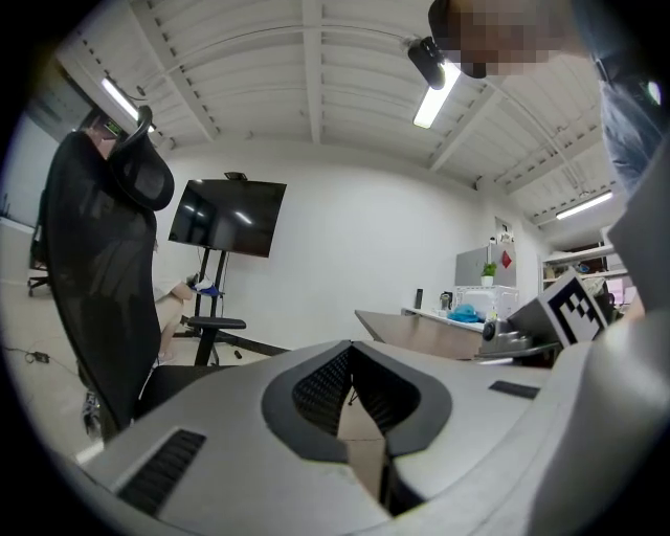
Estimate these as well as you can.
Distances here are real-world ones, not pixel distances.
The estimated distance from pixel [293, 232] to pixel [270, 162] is 103.6 cm.
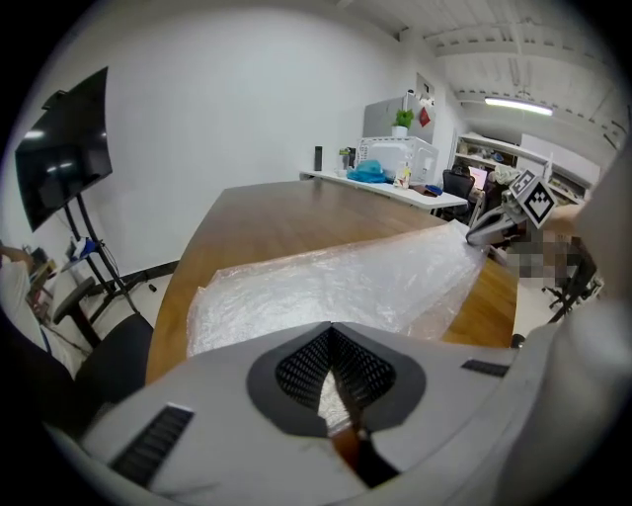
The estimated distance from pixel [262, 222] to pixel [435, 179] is 313.9 cm.
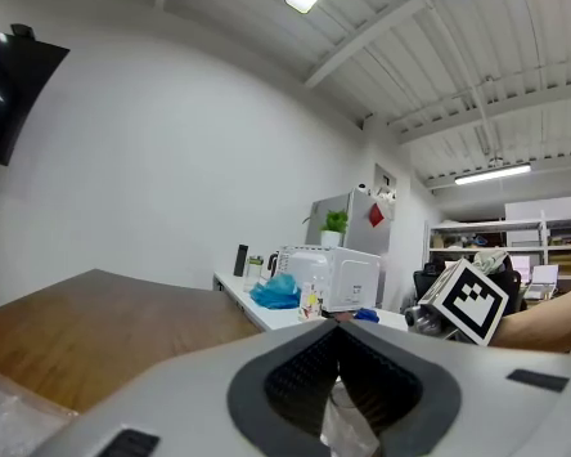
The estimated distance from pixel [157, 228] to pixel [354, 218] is 128.1 cm.
